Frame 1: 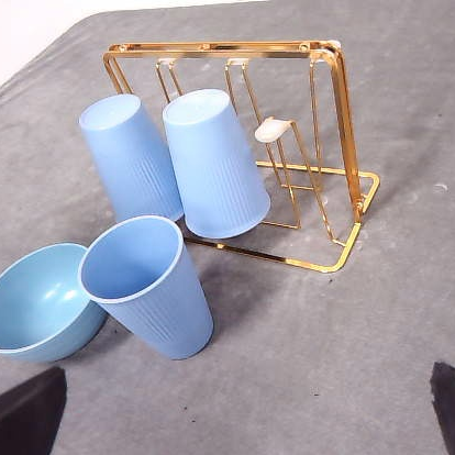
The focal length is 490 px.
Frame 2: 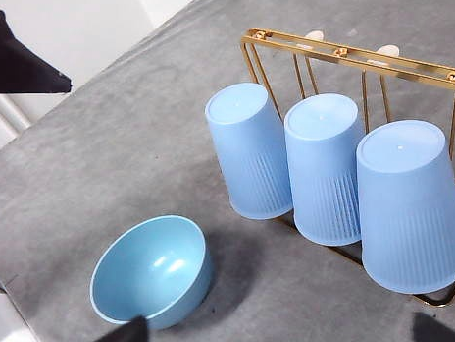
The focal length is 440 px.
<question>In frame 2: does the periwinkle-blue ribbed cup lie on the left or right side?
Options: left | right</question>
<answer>right</answer>
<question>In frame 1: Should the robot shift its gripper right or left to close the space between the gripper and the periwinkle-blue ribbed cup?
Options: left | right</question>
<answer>left</answer>
